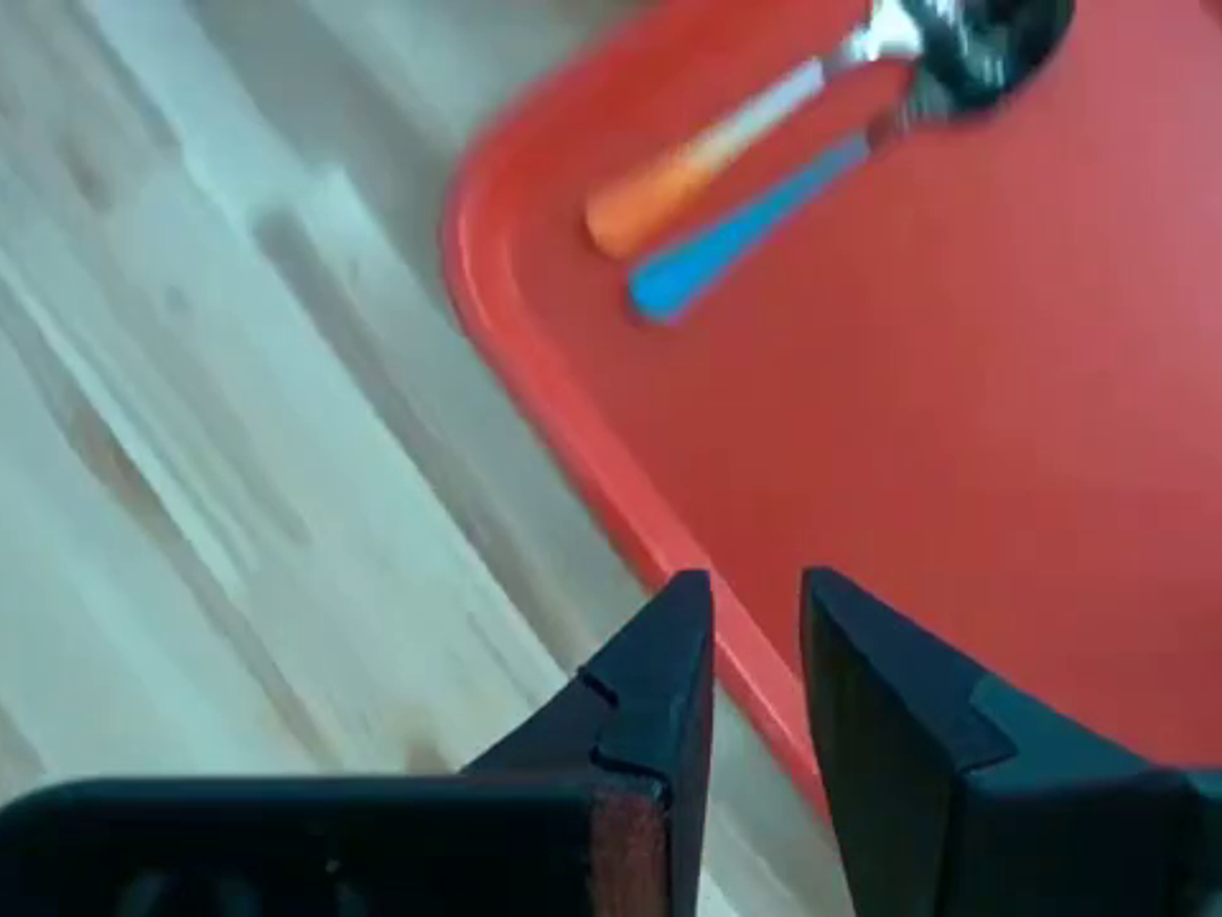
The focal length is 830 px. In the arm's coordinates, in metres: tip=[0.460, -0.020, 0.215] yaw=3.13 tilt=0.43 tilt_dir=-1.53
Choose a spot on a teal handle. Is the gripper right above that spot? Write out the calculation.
Teal handle: at (678, 276)
Where the gripper would land: (722, 547)
Offset right in the picture ≈ -0.018 m
Offset up in the picture ≈ 0.107 m
Picture right, in the arm's axes = (cos(yaw), sin(yaw)) = (cos(3.13), sin(3.13)) = (-1.000, 0.012)
Picture up, in the arm's axes = (-sin(yaw), cos(yaw)) = (-0.012, -1.000)
Move = offset right · picture right + offset up · picture up = -0.018 · (-1.000, 0.012) + 0.107 · (-0.012, -1.000) = (0.017, -0.107) m
Target = tip + move = (0.460, -0.020) + (0.017, -0.107) = (0.477, -0.127) m
Distance to move = √(0.017² + (-0.107)²) = 0.108 m
Lined up (within 0.02 m)? 0.108 ≥ 0.02, so no
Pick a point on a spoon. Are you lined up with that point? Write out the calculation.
Spoon: at (989, 39)
Where the gripper would land: (722, 547)
Offset right in the picture ≈ 0.102 m
Offset up in the picture ≈ 0.197 m
Picture right, in the arm's axes = (cos(yaw), sin(yaw)) = (cos(3.13), sin(3.13)) = (-1.000, 0.012)
Picture up, in the arm's axes = (-sin(yaw), cos(yaw)) = (-0.012, -1.000)
Move = offset right · picture right + offset up · picture up = 0.102 · (-1.000, 0.012) + 0.197 · (-0.012, -1.000) = (-0.104, -0.196) m
Target = tip + move = (0.460, -0.020) + (-0.104, -0.196) = (0.356, -0.216) m
Distance to move = √((-0.104)² + (-0.196)²) = 0.222 m
Lined up (within 0.02 m)? 0.222 ≥ 0.02, so no
